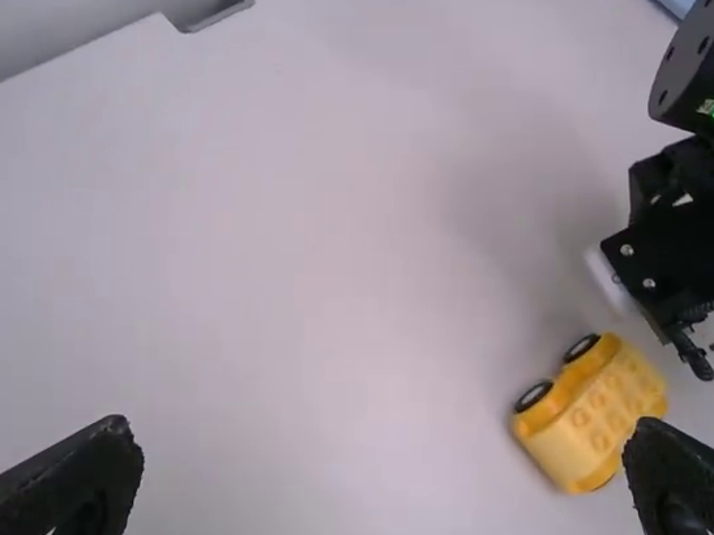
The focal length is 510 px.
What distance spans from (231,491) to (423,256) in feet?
0.598

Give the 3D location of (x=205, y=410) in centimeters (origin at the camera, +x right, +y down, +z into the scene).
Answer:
(-8.4, 8.0, 28.8)

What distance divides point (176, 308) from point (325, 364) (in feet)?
0.309

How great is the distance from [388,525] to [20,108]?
0.347m

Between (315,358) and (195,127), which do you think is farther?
(195,127)

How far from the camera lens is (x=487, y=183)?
37.3 cm

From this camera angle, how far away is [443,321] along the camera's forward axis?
32.8 cm

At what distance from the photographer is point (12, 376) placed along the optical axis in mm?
281

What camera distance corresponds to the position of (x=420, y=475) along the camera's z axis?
11.52 inches

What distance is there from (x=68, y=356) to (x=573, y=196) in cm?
35.4

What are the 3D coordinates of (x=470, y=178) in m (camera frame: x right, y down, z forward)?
(0.084, -0.066, 0.372)

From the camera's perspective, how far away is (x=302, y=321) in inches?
12.39

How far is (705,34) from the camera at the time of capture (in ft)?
0.594

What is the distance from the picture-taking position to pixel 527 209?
1.213ft

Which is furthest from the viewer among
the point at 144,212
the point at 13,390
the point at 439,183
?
the point at 439,183

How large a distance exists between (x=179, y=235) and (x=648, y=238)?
0.271 m

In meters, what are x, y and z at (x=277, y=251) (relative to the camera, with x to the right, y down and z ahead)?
(-0.051, -0.010, 0.329)

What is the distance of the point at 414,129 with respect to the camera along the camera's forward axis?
38.0cm

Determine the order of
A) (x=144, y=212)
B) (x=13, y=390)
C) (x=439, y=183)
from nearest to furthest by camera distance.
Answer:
1. (x=13, y=390)
2. (x=144, y=212)
3. (x=439, y=183)

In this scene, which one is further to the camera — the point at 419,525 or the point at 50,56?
the point at 50,56

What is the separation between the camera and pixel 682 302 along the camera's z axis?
0.245 metres

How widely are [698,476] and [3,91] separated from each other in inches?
16.45

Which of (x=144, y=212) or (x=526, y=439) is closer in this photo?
(x=526, y=439)
